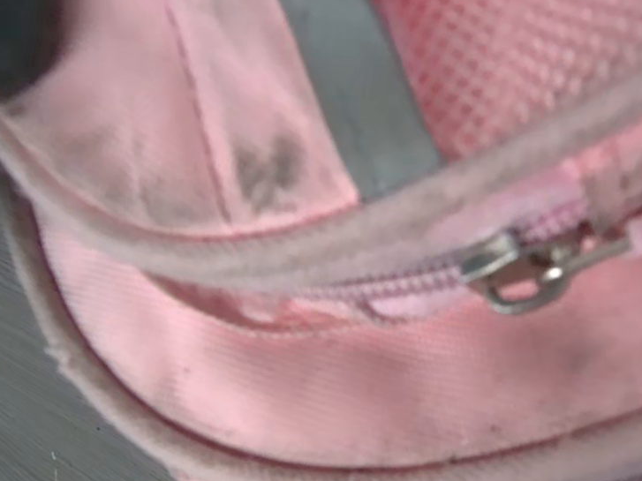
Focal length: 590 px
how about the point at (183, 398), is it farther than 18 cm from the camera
Nope.

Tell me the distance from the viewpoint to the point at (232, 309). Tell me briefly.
9.2 cm or so.

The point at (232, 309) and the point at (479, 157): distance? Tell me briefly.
~4.5 cm

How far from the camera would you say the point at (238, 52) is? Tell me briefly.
Approximately 7.9 cm.

